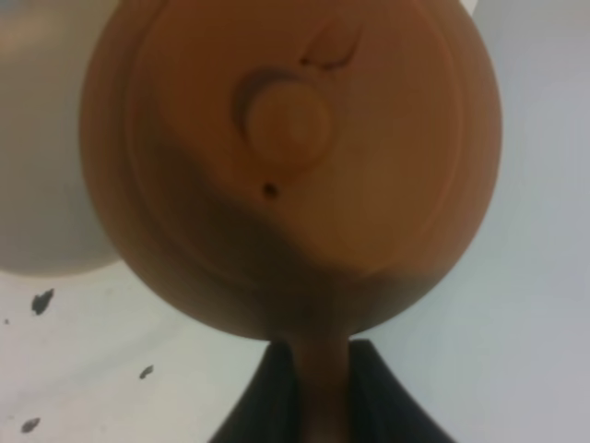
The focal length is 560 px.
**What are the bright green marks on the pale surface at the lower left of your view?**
The marks on the pale surface at the lower left are dark, nearly black, not bright green.

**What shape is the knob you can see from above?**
The knob is round.

**Out of the point at column 223, row 345 and the round reddish-brown clay teapot seen at column 287, row 165, which is closer in?**
It's the round reddish-brown clay teapot seen at column 287, row 165.

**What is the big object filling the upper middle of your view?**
It looks like a reddish-brown teapot with its lid on, seen from above.

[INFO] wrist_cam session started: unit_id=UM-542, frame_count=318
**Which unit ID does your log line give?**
The log line gives the unit ID as UM-542.

